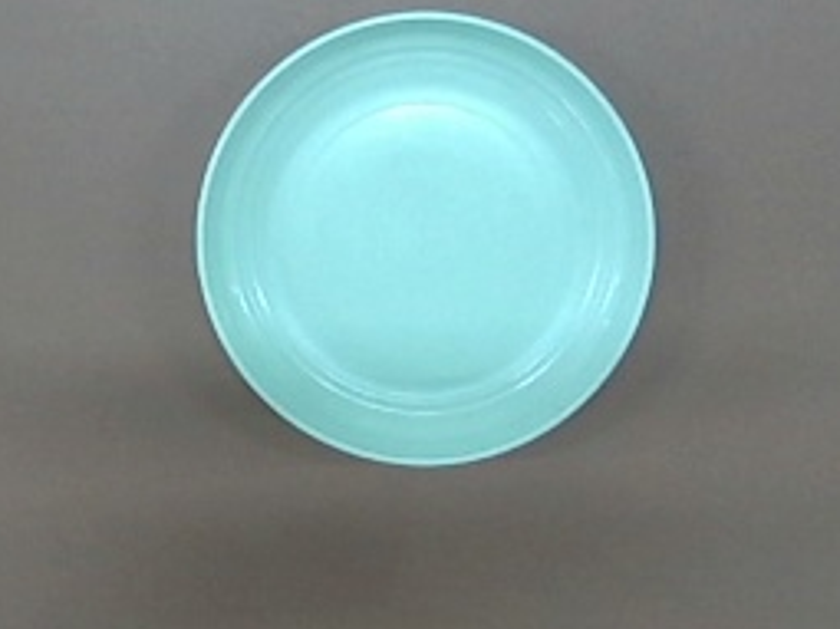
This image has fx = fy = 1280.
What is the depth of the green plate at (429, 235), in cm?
55.3
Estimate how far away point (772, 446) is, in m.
0.585
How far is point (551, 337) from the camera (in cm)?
57.1
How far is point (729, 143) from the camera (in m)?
0.566
